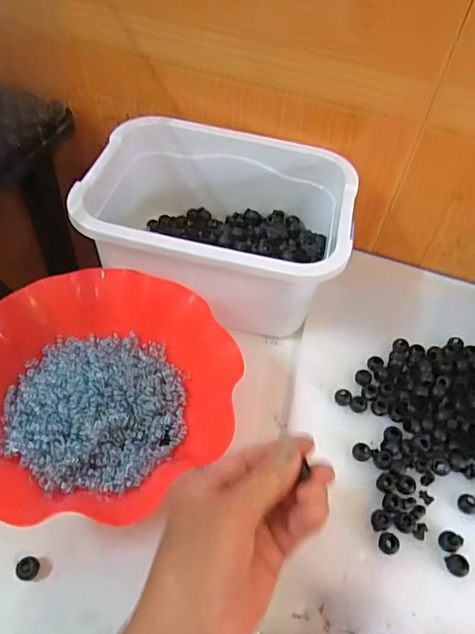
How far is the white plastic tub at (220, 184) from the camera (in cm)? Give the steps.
Opposite edges: (67, 196), (350, 255)
True size ~ 29.9 cm
Size in pixels = sqrt((350 - 67)**2 + (255 - 196)**2) = 289 px
Focal length ~ 490 px
Distance from the camera = focal length * true size / size in pixels = 490 * 29.9 / 289 = 50.7 cm
